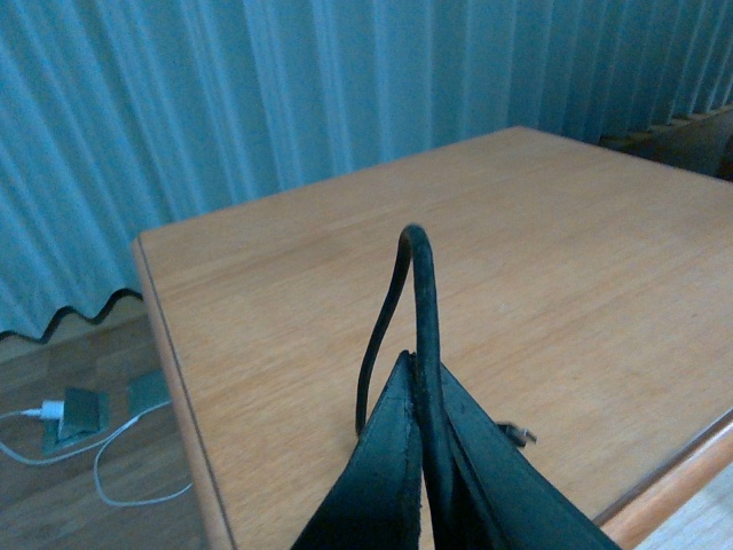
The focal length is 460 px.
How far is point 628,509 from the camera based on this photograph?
0.177 meters

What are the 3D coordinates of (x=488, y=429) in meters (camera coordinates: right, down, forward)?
(0.020, 0.024, 0.074)

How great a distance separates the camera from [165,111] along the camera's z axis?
1.072 meters

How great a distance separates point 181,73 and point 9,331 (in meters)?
0.803

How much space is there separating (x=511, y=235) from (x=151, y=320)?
11.06 inches

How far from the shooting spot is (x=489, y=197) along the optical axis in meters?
0.429

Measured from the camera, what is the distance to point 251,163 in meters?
1.216

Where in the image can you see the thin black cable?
[420, 288]

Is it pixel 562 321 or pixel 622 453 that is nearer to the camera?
pixel 622 453

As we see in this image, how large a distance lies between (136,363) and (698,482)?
113.2 centimetres

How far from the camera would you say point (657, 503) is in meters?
0.181

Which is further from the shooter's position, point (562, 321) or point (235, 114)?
point (235, 114)

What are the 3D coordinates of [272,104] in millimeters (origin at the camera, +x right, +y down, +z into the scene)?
(-241, -452, 1164)

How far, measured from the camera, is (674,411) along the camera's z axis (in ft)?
0.691

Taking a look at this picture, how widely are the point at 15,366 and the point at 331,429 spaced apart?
123.7 centimetres

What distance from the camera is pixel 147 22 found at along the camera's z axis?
0.961 metres

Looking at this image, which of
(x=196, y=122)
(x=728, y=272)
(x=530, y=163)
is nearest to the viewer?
(x=728, y=272)

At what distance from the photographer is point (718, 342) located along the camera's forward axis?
0.804ft
